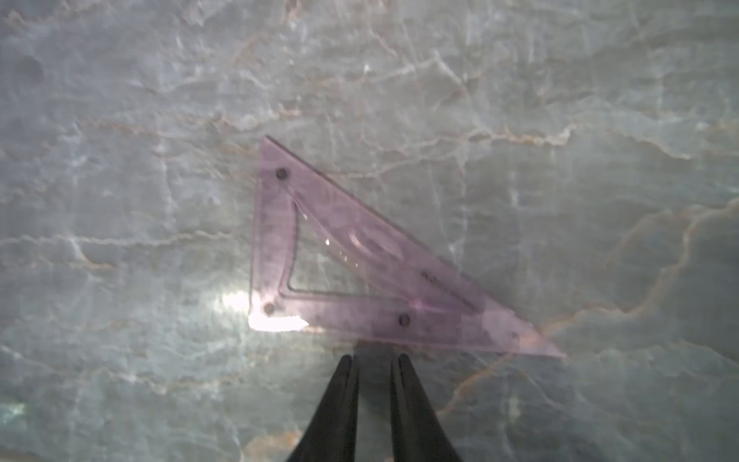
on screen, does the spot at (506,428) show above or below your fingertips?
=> Below
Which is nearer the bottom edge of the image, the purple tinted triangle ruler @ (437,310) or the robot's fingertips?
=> The robot's fingertips
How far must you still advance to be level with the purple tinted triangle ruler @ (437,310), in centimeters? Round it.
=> 1 centimeter
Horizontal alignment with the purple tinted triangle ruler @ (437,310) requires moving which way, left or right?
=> Right
